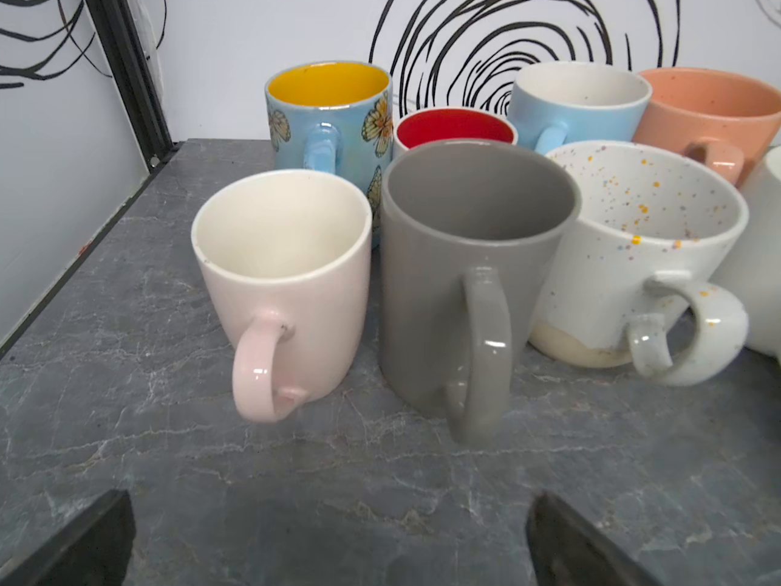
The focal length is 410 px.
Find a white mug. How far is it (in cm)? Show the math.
Pixel: (659, 225)
Edge pixels: (635, 366), (657, 148)
Size in pixels = √((657 - 635)² + (366 - 148)²) = 219 px
Actual size ≈ 11.5 cm
Distance from the camera = focal length · actual size / size in pixels = 410 · 11.5 / 219 = 21.5 cm
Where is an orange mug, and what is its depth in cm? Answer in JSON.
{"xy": [708, 130], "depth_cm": 25.2}
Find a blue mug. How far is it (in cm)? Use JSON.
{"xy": [599, 88], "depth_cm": 29.8}
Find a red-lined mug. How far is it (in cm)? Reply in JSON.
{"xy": [437, 123], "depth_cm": 31.6}
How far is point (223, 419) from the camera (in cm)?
23.1
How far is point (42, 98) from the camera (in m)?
0.375
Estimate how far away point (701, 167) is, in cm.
20.9
